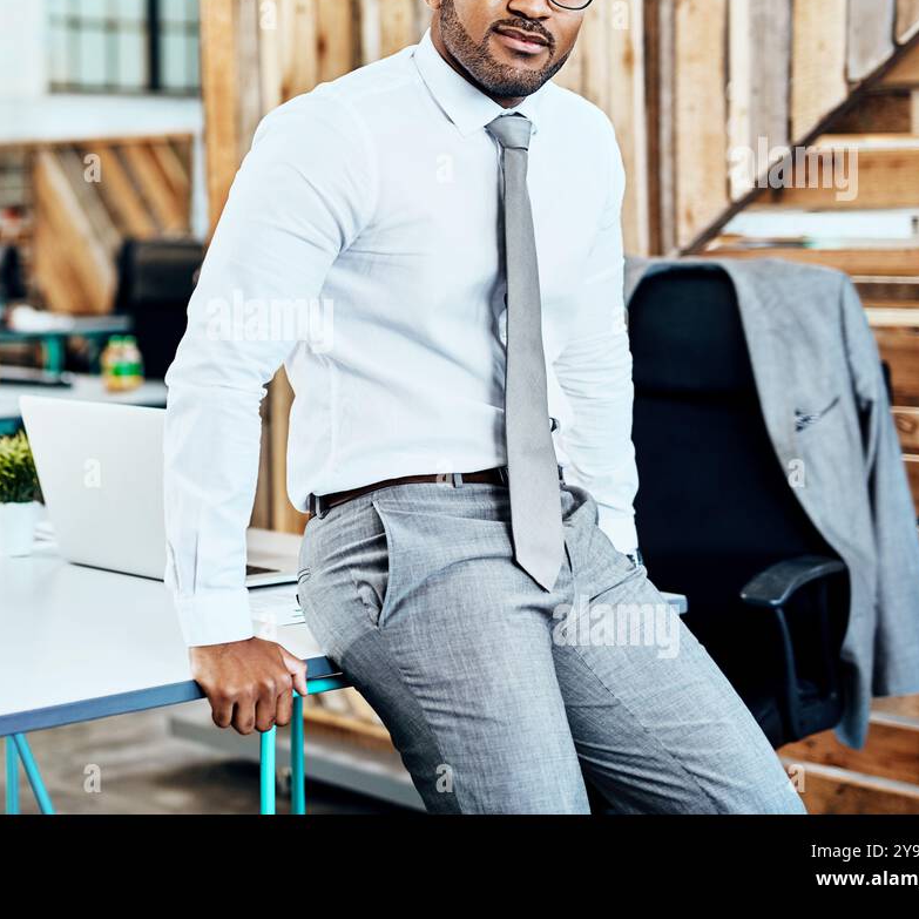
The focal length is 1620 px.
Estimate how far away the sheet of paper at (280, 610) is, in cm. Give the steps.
Opposite edges: (265, 586), (275, 637)
Real size ≈ 7.1 cm
Size in pixels = √((275 − 265)² + (637 − 586)²) = 52 px
Distance from the camera = focal length × real size ÷ size in pixels = 1620 × 7.1 ÷ 52 = 221.2 cm
